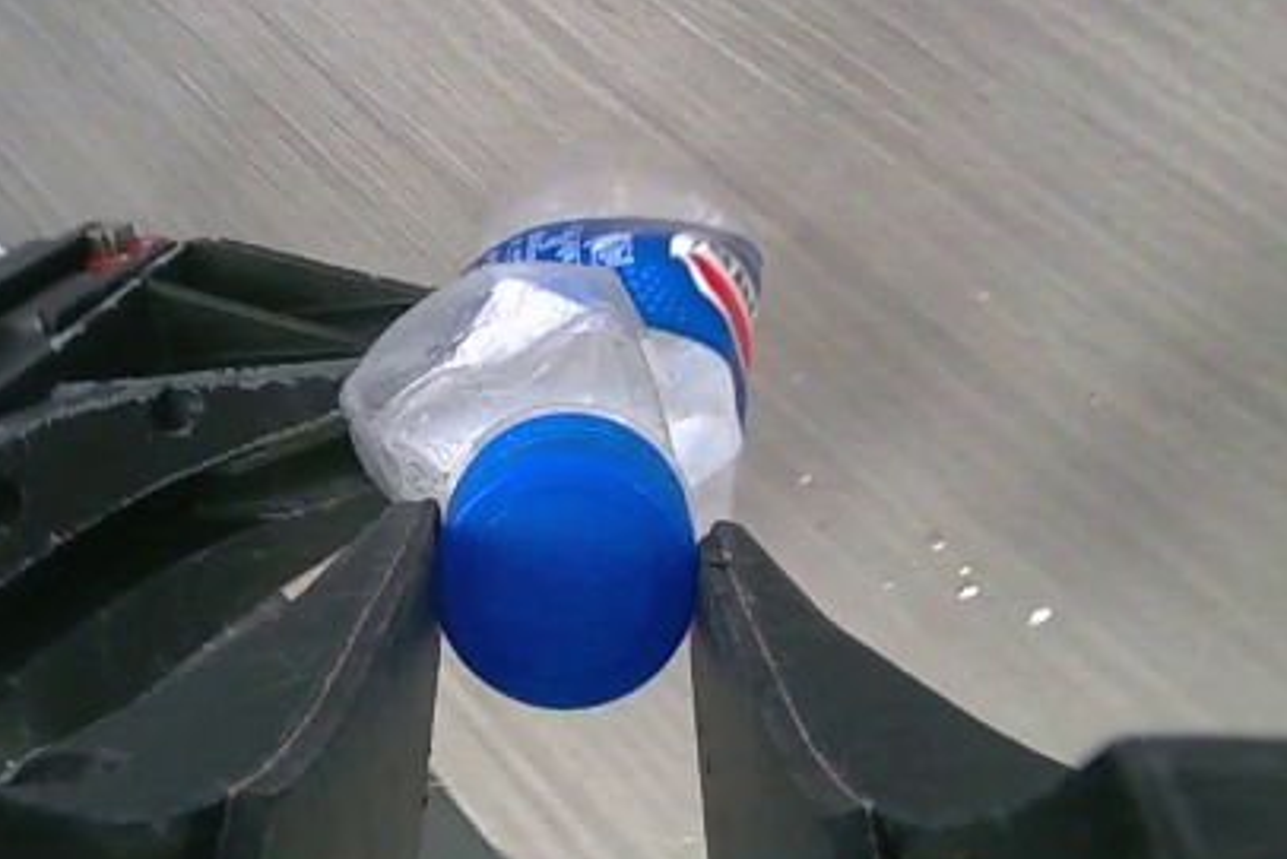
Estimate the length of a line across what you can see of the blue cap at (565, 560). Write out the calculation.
Actual span ≈ 3.3 cm
Edge pixels: (565, 416), (565, 708)
Apparent span = 708 - 416 = 292 px
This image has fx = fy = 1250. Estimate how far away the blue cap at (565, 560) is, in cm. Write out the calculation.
Depth = focal length · actual span / apparent span = 1250 · 3.3 / 292 = 14.1 cm
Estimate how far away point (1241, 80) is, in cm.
34.4
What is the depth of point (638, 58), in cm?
42.4
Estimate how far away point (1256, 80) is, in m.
0.342
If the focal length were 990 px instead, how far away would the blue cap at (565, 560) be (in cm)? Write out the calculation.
Depth = focal length · actual span / apparent span = 990 · 3.3 / 292 = 11.2 cm
